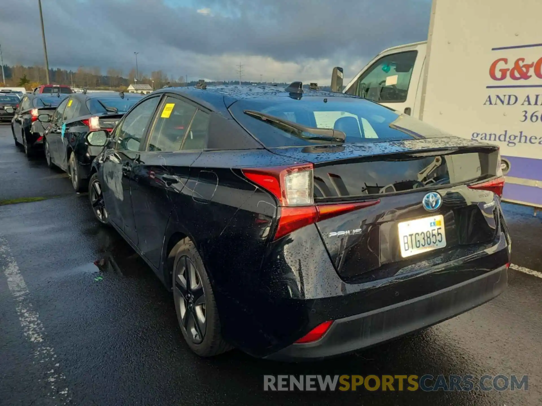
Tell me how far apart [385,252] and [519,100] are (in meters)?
3.36

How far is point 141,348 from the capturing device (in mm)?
2799

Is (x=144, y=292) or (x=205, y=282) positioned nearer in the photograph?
(x=205, y=282)

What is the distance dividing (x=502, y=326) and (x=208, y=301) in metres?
2.18

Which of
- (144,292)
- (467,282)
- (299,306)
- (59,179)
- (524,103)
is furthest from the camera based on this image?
(59,179)

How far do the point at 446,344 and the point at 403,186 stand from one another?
1349 mm

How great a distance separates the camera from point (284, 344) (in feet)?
6.61

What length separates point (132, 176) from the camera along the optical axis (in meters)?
3.46

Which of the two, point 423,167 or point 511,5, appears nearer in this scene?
point 423,167

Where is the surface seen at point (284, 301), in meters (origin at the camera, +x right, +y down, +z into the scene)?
(0.07, 0.46, 1.95)

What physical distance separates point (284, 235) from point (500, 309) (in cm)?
233

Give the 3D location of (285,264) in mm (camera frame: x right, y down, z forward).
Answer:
(66, 286, 1931)

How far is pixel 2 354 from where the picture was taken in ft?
8.98

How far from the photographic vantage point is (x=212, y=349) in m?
2.51

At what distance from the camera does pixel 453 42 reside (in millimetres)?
4984

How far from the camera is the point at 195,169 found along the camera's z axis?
8.25 feet

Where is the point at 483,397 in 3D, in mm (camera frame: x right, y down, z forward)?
(1192, 1089, 2334)

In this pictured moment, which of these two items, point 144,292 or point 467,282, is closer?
point 467,282

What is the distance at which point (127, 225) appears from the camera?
3844 mm

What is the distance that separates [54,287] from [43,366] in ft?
3.99

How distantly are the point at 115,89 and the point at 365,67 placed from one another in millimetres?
57721

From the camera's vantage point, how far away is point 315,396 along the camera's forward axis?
2.37 m

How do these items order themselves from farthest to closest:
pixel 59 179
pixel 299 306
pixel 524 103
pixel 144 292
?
pixel 59 179 > pixel 524 103 > pixel 144 292 > pixel 299 306
